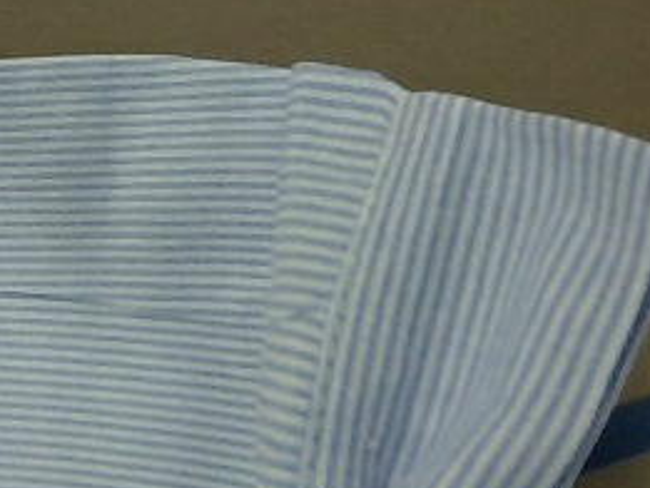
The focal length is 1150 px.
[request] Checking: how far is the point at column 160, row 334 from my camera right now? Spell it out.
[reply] two hundred thirty-seven millimetres
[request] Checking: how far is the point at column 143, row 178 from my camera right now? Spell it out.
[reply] two hundred thirty-three millimetres
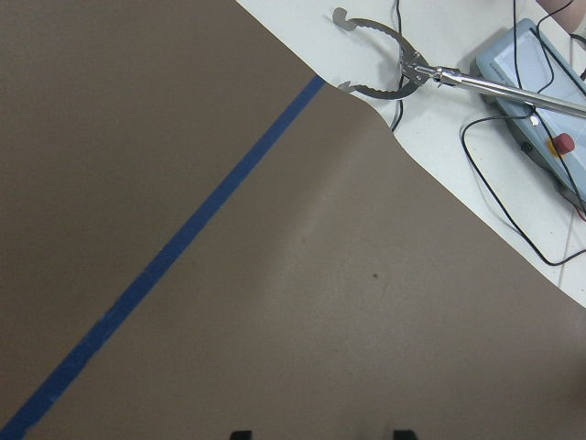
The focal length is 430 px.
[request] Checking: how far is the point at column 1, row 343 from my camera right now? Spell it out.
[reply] one hundred ninety-six millimetres
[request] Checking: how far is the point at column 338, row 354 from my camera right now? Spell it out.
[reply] two hundred sixty-nine millimetres
